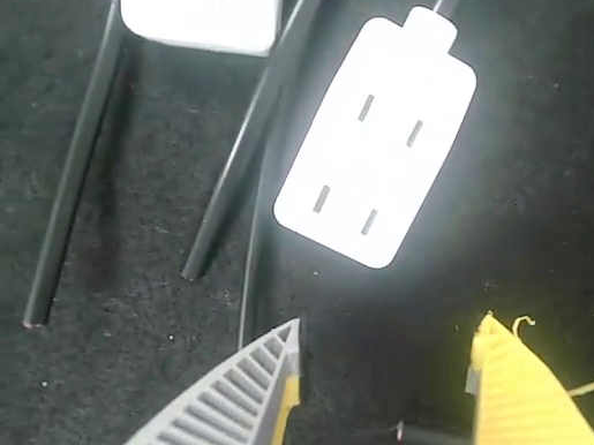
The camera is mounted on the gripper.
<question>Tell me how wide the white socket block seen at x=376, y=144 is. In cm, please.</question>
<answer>3</answer>
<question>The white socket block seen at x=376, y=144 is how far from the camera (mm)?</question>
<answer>112</answer>
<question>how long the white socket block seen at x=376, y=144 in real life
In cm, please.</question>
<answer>5</answer>
